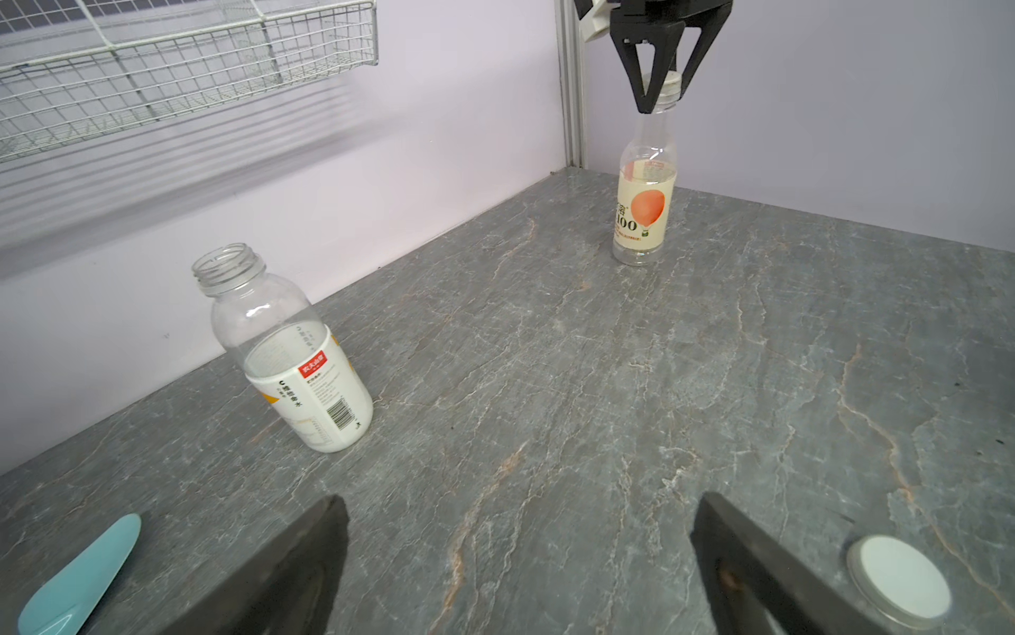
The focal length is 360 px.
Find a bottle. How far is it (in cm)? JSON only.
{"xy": [269, 329], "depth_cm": 25.7}
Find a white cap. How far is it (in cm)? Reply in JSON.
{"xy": [900, 580], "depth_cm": 19.9}
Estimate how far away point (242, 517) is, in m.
0.304
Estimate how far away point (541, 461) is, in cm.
29.4
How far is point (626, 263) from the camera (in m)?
0.475
